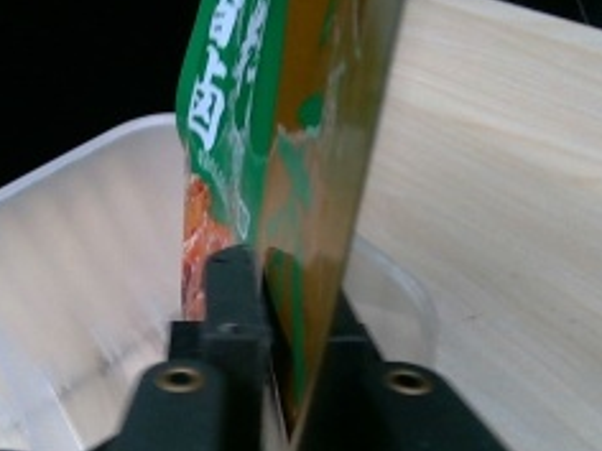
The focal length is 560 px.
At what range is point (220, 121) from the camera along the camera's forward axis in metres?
0.135

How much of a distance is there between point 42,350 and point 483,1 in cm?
36.9

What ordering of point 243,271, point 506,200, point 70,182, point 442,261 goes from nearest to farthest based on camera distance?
point 243,271
point 70,182
point 442,261
point 506,200

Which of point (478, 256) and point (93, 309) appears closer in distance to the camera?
point (93, 309)

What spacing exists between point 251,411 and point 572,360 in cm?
17.2

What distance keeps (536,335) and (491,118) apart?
138 mm

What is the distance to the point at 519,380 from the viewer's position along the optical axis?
0.209 metres

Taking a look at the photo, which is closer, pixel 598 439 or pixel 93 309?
pixel 598 439

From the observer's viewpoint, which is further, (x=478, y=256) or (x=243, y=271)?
(x=478, y=256)

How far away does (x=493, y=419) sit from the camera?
0.656 feet

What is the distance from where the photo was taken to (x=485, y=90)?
1.108 feet

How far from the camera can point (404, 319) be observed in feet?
0.767

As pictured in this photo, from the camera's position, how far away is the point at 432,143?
1.018 feet

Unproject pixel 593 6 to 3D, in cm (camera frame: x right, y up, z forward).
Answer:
(53.5, 40.9, 115.8)

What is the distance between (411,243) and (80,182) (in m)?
0.149

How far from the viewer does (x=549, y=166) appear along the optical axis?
0.937ft

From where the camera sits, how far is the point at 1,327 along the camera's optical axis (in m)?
0.190

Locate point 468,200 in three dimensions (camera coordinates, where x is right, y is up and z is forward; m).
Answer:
(0.076, 0.012, 0.277)

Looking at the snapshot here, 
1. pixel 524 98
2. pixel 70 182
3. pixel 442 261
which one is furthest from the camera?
pixel 524 98

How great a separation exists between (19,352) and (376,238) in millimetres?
164

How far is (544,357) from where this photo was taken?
21.5cm

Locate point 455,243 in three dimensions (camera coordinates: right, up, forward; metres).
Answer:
(0.066, -0.008, 0.259)

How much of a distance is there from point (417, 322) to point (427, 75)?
0.183 m
